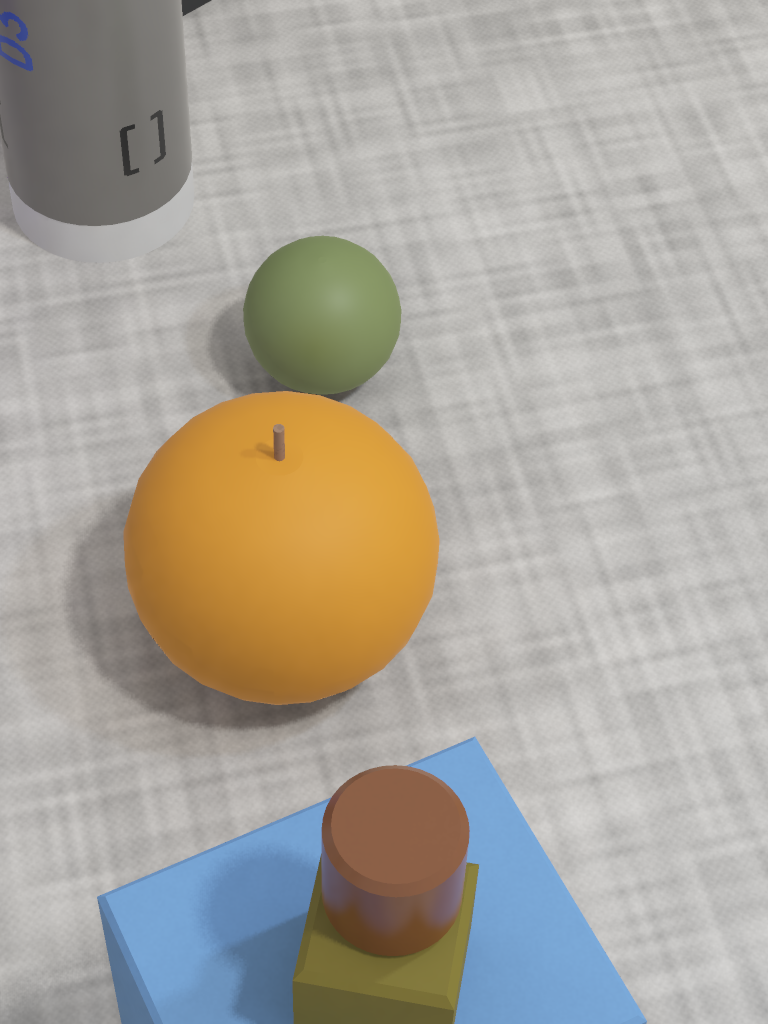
The spot at (158, 904) and the ball located at (322, 315): which one is nearer to the camera?
the spot at (158, 904)
The spot at (455, 420) and the cylinder located at (394, 859): which one is nearer to the camera?
the cylinder located at (394, 859)
The spot at (179, 414) and the spot at (336, 947): which one is nearer to the camera?
the spot at (336, 947)
If I drew a straight line from the spot at (179, 414) to the ball located at (322, 315), how long would it be in centimeters? Roughly is fine.
~5 cm
Work out how far the spot at (761, 646) is from the camera's viewpoint. Answer in centimeters. Roughly is fine.
~52 cm
From the camera, how far is the spot at (92, 165) in centimeters? Roughly is fine.
~56 cm
I'd like the distance from the camera to the spot at (409, 430). Answer in centimeters. Roughly is fine.
~56 cm
Estimate the distance that separates the spot at (761, 646) and the cylinder located at (394, 859). Answer in centimeters. Roughly is fine.
~25 cm
